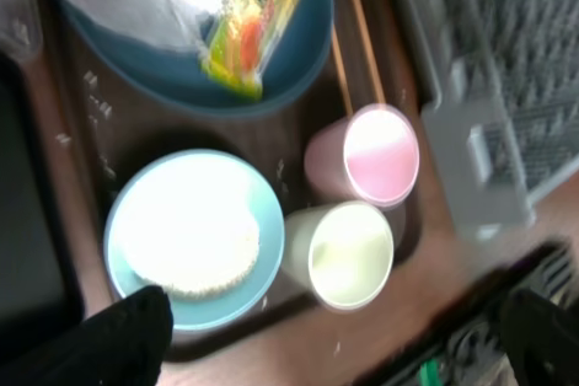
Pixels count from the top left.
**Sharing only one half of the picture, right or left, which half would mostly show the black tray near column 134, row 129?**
left

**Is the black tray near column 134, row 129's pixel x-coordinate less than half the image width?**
yes

